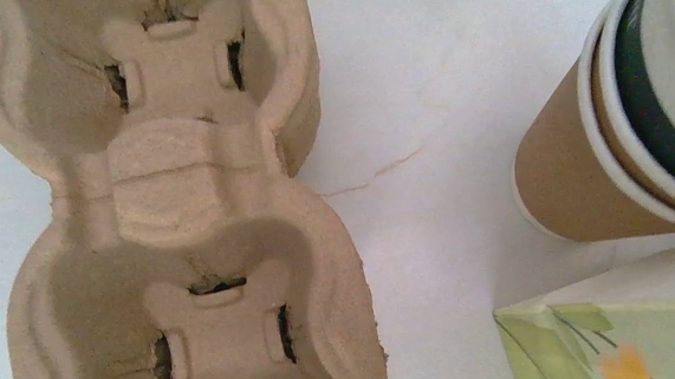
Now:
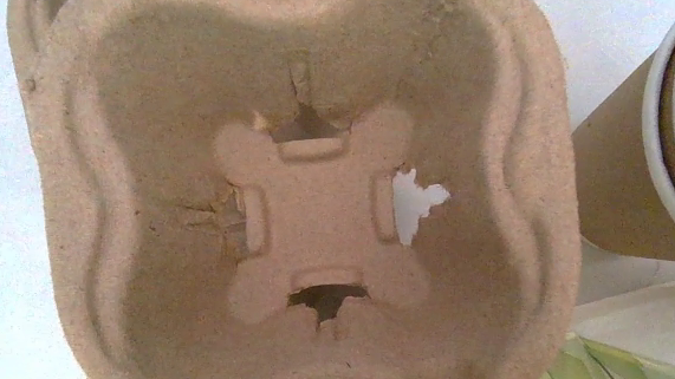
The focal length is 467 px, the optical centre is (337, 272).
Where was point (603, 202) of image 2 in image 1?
[557, 185]
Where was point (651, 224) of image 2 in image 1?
[599, 194]
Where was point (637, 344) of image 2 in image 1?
[598, 297]
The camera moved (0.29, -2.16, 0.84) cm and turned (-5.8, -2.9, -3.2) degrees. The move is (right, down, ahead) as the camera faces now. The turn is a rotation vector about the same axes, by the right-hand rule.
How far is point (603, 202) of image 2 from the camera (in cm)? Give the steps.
Match in image 1: (557, 185)
Lens distortion: small
With the camera's turn undone = (557, 185) rotated by (5.8, 2.9, 3.2) degrees = (598, 146)
Parallax in y = 146 - 202 = -56 px
Pixels from centre = 146 - 272 = -126 px
Depth = (focal length · move down - pixels from centre · move ahead) / parallax = (467 · (-2.16) - (-126) · 0.84) / (-56) = (-1008.72 - (-105.84)) / (-56) = -902.88 / (-56) = 16.1 cm
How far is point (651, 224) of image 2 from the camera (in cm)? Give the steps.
Match in image 1: (599, 194)
Lens distortion: small
With the camera's turn undone = (599, 194) rotated by (5.8, 2.9, 3.2) degrees = (643, 158)
Parallax in y = 158 - 224 = -66 px
Pixels from centre = 158 - 272 = -114 px
Depth = (focal length · move down - pixels from centre · move ahead) / parallax = (467 · (-2.16) - (-114) · 0.84) / (-66) = (-1008.72 - (-95.76)) / (-66) = -912.96 / (-66) = 13.8 cm
